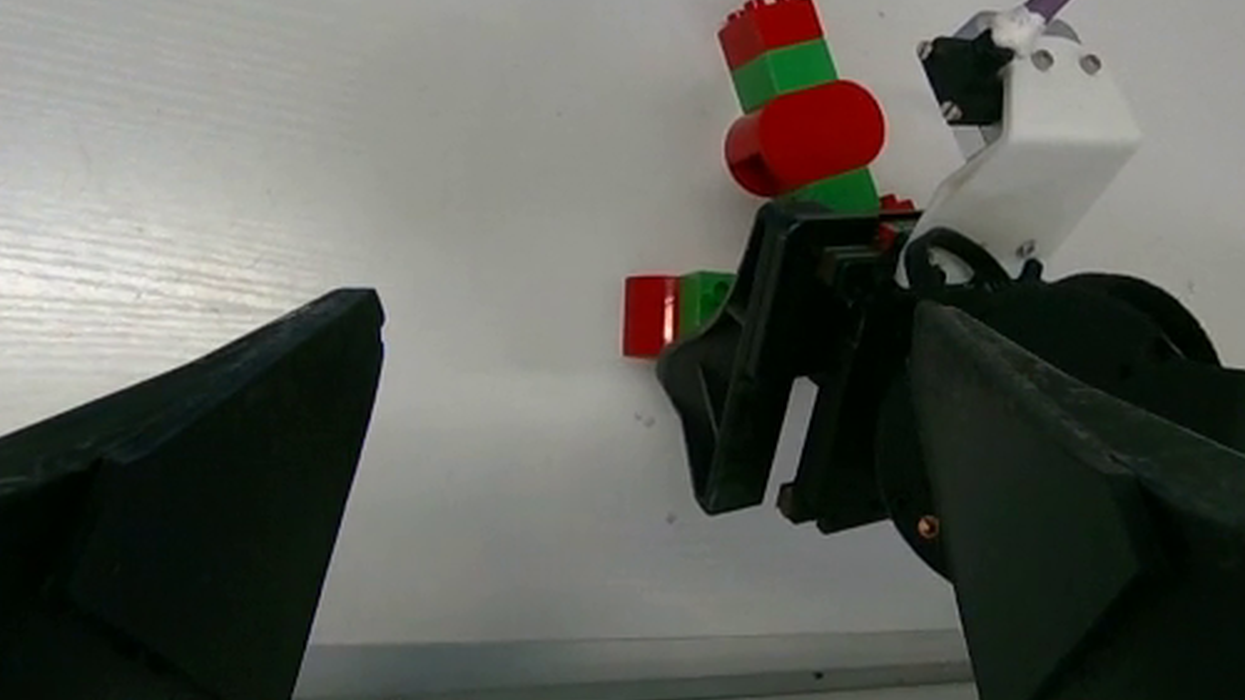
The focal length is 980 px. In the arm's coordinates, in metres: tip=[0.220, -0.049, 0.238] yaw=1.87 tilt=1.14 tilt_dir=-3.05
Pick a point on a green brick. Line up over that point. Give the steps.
Green brick: at (793, 68)
Spot straight below the gripper: (409, 377)
Error right in the image ≈ 0.141 m
Error up in the image ≈ 0.128 m
Image right, in the arm's axes = (cos(yaw), sin(yaw)) = (cos(1.87), sin(1.87)) = (-0.295, 0.956)
Image up, in the arm's axes = (-sin(yaw), cos(yaw)) = (-0.956, -0.295)
Move = error right × image right + error up × image up = 0.141 × (-0.295, 0.956) + 0.128 × (-0.956, -0.295) = (-0.164, 0.097) m
New position = tip + move = (0.220, -0.049) + (-0.164, 0.097) = (0.056, 0.048) m
Distance to move = √((-0.164)² + 0.097²) = 0.191 m
Lined up to begin with (within 0.02 m)? 0.191 ≥ 0.02, so no
